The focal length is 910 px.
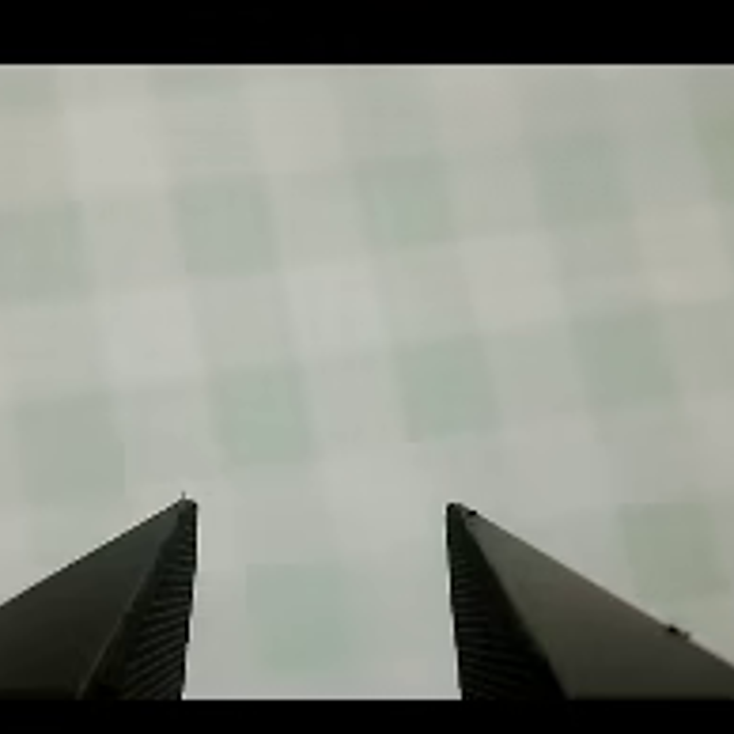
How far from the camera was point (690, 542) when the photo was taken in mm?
373

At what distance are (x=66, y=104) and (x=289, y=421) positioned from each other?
0.162 m

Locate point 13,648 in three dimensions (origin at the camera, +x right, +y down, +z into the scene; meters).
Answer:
(-0.030, 0.024, 0.075)

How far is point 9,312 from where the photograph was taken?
1.173 ft

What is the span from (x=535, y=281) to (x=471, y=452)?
0.078 meters

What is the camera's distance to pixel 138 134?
0.378m

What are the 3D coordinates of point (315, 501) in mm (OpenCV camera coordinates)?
(-20, 53, 358)

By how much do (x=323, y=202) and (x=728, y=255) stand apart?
176 mm

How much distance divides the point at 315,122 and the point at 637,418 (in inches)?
7.21

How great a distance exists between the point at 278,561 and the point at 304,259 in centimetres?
12.3

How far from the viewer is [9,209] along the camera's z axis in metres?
0.365

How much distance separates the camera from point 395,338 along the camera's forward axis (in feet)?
1.228

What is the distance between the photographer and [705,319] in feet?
1.284

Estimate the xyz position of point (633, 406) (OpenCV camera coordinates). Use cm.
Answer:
(11.1, 1.7, 38.1)

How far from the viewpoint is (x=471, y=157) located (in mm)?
393

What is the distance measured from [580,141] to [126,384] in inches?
8.62

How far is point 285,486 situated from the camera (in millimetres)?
357

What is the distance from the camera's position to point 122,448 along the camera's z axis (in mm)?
352
